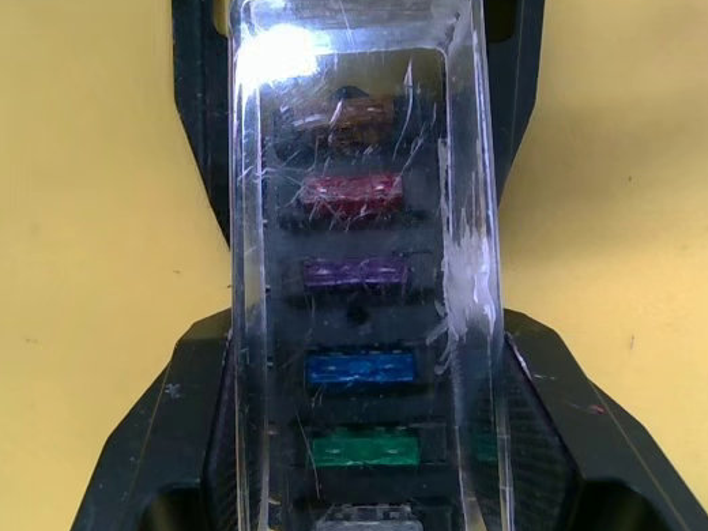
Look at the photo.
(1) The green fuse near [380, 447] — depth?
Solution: 8.4 cm.
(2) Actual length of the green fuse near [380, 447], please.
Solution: 1.6 cm.
